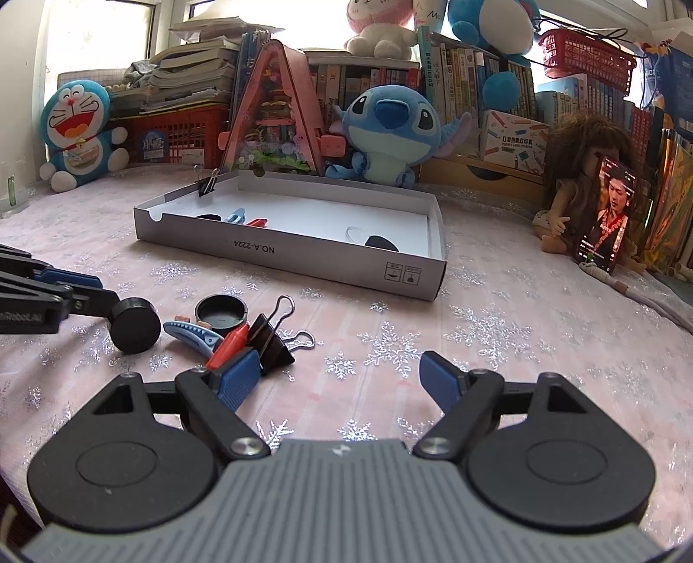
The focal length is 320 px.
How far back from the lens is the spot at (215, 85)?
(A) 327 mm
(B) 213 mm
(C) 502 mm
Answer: (C) 502 mm
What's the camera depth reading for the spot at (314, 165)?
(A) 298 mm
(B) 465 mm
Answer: (B) 465 mm
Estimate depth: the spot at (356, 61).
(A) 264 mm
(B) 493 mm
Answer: (B) 493 mm
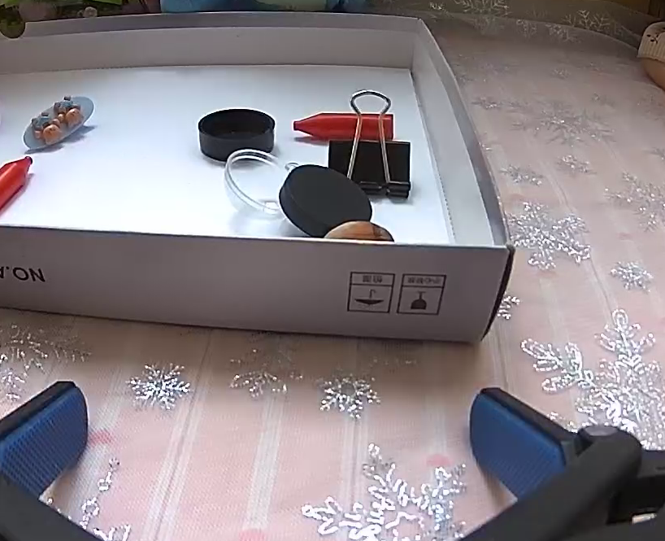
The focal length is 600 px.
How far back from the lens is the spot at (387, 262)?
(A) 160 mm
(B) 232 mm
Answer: (A) 160 mm
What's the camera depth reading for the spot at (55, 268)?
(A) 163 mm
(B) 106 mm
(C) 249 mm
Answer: (A) 163 mm
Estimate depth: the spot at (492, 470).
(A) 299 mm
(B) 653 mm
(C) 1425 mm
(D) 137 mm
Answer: (D) 137 mm
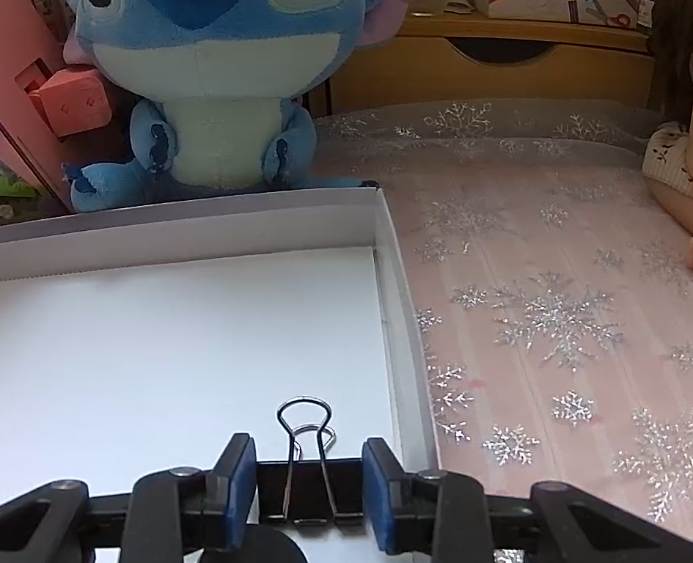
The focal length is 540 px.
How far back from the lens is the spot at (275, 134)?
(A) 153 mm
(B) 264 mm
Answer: (B) 264 mm
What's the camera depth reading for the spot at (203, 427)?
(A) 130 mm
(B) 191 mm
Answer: (B) 191 mm
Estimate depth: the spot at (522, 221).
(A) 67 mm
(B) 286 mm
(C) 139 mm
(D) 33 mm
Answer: (B) 286 mm
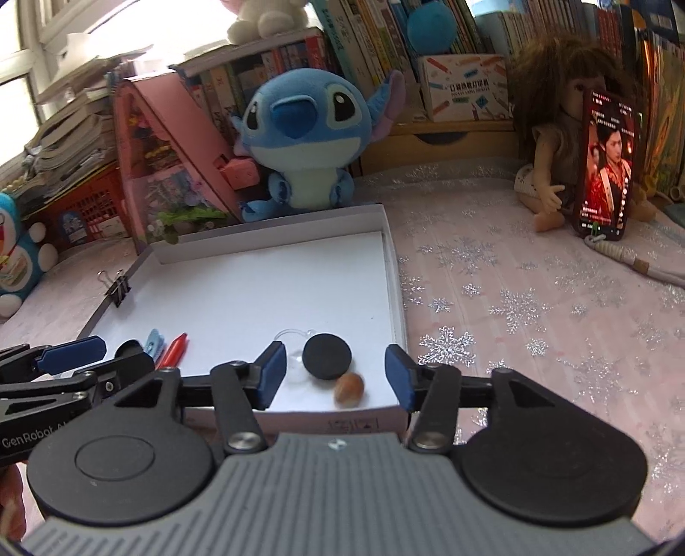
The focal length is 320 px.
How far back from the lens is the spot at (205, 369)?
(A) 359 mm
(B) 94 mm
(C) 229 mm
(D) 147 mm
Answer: (C) 229 mm
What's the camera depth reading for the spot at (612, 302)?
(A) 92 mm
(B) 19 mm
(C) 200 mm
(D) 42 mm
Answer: (C) 200 mm
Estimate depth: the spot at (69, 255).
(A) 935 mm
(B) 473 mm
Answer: (B) 473 mm
